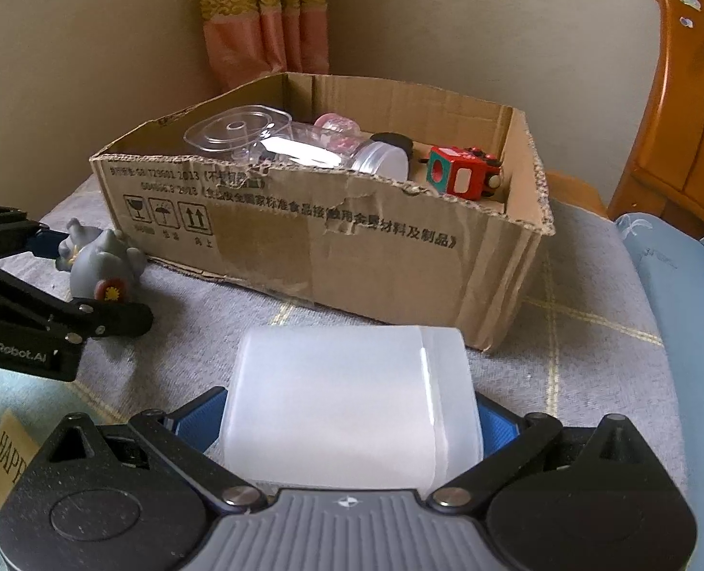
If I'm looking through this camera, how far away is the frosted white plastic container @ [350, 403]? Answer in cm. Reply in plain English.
10.0 centimetres or so.
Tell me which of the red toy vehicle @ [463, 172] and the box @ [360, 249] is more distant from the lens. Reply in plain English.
It's the red toy vehicle.
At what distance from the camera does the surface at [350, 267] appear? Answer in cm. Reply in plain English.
Close to 16.2 centimetres.
